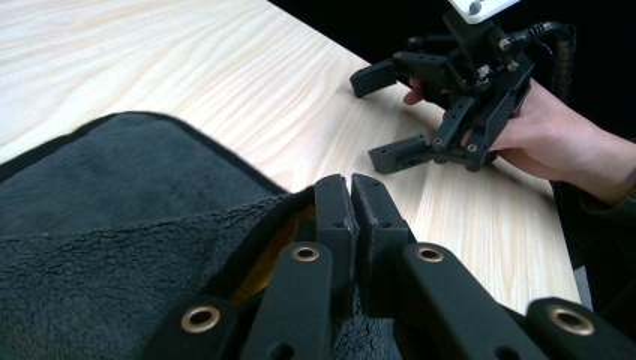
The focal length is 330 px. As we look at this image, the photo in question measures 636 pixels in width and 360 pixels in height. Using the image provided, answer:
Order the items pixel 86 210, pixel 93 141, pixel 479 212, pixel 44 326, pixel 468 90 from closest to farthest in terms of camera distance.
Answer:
pixel 44 326 → pixel 86 210 → pixel 93 141 → pixel 468 90 → pixel 479 212

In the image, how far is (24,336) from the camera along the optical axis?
3.65 inches

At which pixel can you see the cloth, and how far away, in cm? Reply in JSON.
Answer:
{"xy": [113, 197], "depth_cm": 15.5}

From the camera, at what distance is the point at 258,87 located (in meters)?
0.26

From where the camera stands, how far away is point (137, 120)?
0.18 m

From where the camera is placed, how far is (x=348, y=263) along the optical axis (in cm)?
8.1

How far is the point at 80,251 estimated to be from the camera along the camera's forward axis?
0.380ft

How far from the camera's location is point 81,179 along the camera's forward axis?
0.508 feet

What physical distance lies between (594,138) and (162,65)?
0.33 m

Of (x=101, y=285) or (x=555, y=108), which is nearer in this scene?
(x=101, y=285)

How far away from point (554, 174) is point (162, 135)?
1.012 ft

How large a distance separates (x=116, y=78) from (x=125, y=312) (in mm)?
161

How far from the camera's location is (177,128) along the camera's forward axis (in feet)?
0.64

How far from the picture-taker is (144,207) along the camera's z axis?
0.516 feet

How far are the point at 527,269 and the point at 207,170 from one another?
24.0cm

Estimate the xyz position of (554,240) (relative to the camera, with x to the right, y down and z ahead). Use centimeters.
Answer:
(20.7, 5.3, 28.3)

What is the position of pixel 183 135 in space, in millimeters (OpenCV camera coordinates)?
(-80, -26, 193)

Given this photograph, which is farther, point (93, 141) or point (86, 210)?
point (93, 141)
